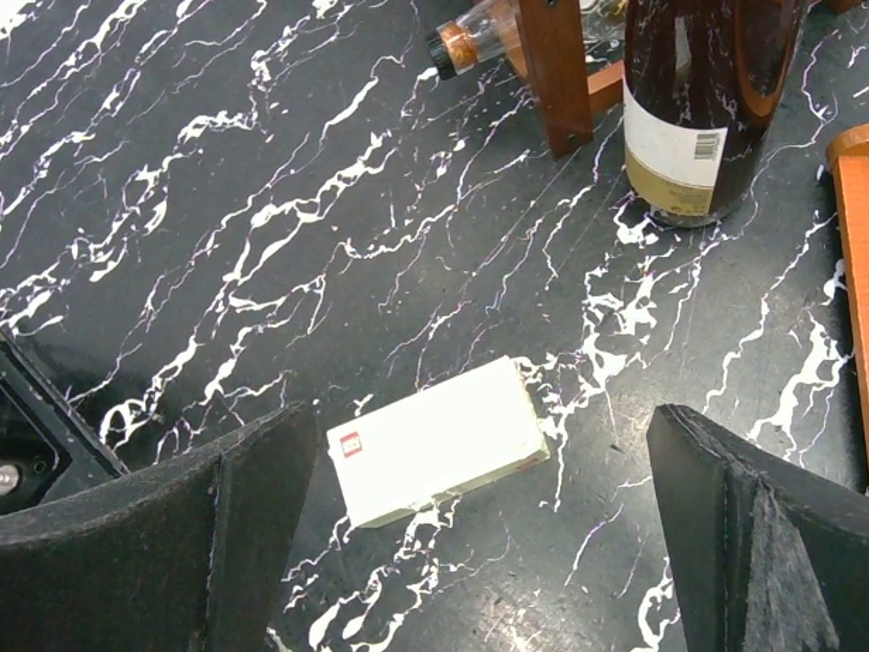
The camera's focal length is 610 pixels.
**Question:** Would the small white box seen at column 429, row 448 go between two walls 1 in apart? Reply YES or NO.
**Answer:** NO

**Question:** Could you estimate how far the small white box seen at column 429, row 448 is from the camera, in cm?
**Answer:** 32.6 cm

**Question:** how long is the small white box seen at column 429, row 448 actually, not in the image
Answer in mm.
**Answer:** 112 mm

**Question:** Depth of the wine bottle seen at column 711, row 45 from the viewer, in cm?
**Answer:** 23.6 cm

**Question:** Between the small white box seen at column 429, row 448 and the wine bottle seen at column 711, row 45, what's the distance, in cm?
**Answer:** 22.9 cm

